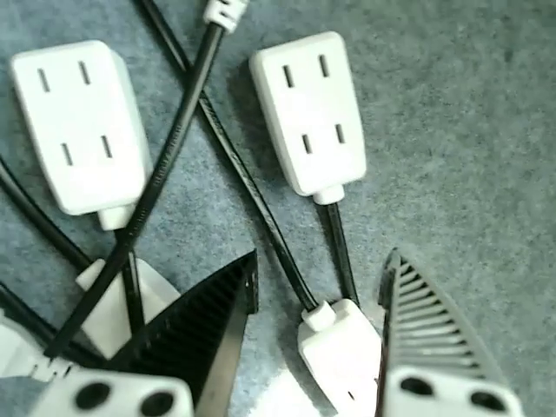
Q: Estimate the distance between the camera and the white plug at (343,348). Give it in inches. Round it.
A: 6in
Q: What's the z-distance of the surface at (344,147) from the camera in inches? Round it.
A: 5in
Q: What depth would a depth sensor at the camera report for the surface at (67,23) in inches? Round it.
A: 5in
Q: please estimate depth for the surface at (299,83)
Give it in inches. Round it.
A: 5in
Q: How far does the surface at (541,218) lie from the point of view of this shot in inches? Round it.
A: 7in
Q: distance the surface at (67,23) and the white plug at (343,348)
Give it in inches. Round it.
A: 6in
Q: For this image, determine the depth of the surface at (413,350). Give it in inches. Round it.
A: 3in
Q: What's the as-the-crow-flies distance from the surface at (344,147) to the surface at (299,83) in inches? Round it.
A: 1in
